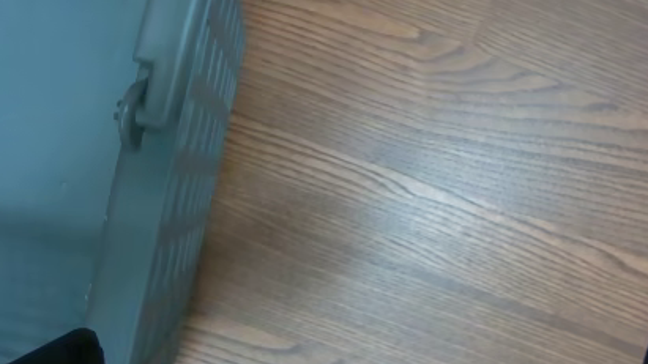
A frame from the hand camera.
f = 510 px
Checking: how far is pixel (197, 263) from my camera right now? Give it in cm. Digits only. 43.1
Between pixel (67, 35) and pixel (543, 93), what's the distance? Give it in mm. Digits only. 397
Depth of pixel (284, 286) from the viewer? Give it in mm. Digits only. 430
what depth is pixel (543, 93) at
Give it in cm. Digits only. 43.0
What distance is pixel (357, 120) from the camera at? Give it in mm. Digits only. 432
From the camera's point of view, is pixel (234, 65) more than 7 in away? Yes.
